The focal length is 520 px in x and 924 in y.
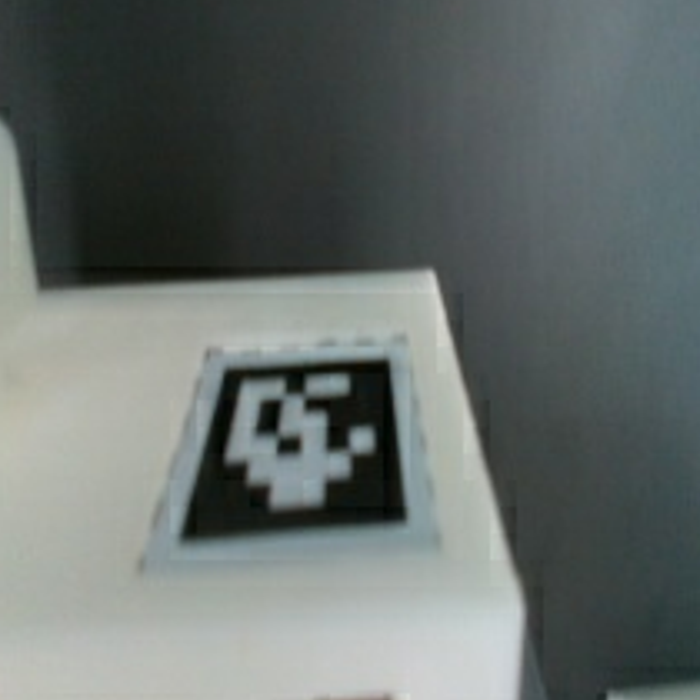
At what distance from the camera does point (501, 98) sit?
124 mm

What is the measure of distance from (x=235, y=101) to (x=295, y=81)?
1.3 centimetres

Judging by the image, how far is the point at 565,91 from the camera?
0.125 m

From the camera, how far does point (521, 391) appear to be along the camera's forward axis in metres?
0.142

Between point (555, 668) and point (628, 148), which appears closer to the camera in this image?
point (628, 148)

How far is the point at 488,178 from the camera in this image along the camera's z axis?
0.127m

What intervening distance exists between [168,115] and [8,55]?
31 mm

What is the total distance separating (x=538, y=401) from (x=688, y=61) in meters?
0.060

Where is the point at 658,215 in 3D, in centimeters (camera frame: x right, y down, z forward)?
(8.0, -2.0, 13.6)

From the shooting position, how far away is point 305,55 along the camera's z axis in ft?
0.379

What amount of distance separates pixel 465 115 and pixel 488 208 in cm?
1.5

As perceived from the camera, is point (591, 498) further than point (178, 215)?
Yes

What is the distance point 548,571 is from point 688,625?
54 mm

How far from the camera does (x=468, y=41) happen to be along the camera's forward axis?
12.0 cm

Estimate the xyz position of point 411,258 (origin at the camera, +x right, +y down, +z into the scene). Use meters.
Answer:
(0.015, -0.013, 0.129)

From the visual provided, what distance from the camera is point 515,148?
12.7cm

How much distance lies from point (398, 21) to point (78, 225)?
2.93 inches

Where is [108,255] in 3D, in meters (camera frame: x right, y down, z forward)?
(-0.054, -0.012, 0.118)

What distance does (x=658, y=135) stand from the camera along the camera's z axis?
131mm

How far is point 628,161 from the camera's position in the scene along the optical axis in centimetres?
13.2

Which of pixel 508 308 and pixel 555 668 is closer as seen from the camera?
pixel 508 308
